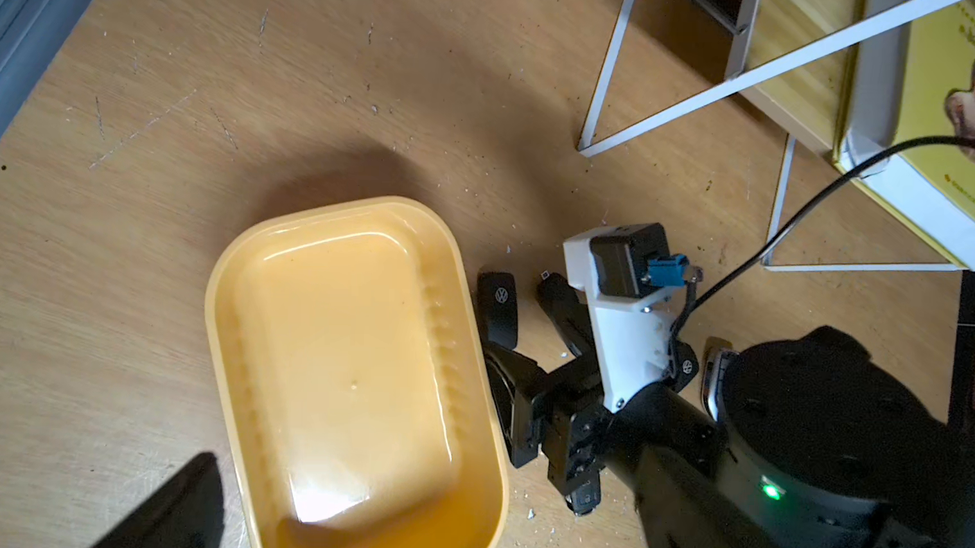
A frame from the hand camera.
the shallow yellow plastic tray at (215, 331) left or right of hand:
Left
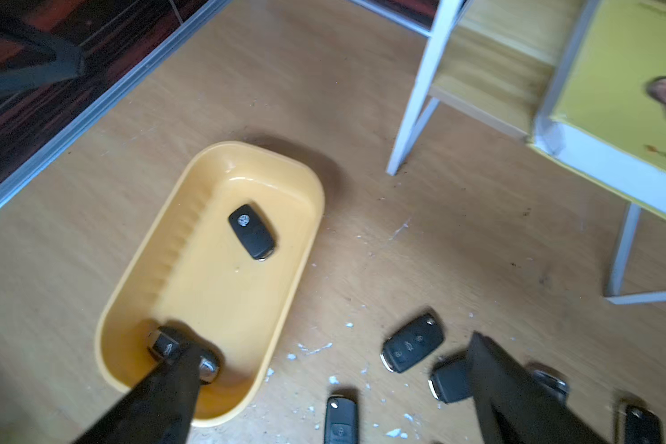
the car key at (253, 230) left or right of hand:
Left
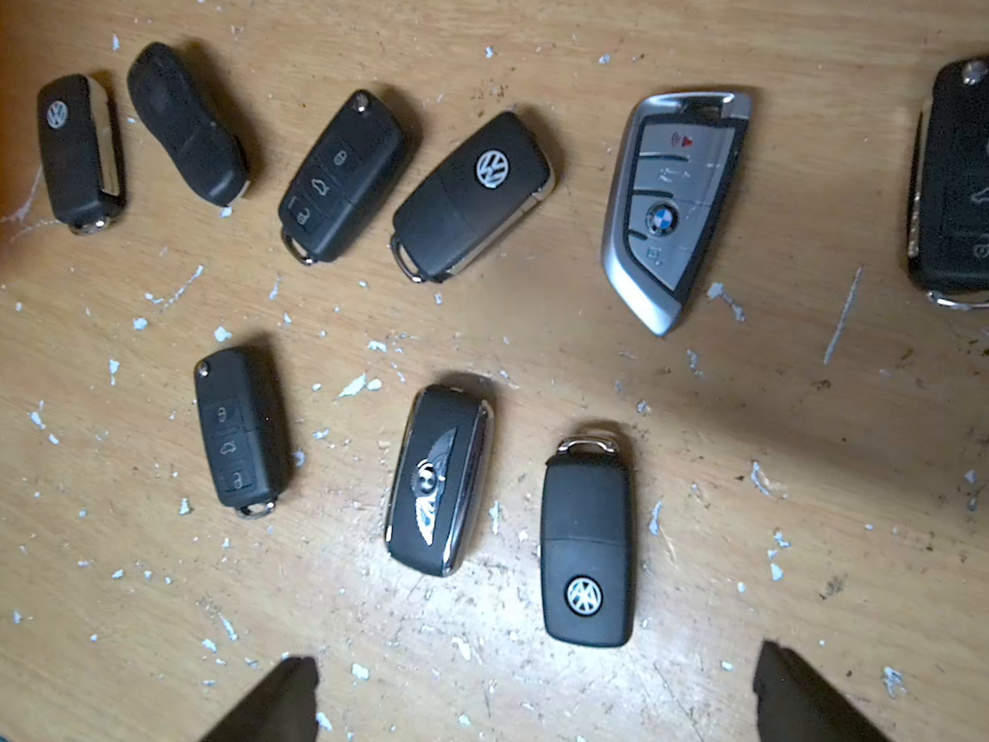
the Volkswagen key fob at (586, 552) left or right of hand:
Right
